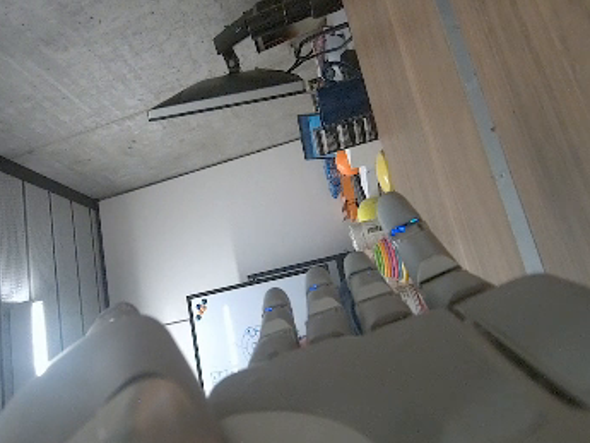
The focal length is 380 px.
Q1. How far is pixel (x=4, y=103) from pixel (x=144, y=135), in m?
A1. 0.7 m

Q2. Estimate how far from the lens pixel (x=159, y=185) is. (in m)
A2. 2.5 m

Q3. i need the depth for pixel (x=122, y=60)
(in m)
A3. 1.4 m

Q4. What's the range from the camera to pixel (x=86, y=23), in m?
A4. 1.2 m

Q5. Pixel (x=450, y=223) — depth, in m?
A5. 0.3 m

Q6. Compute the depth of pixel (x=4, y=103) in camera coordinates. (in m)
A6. 1.4 m

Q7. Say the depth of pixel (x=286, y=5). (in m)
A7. 0.7 m

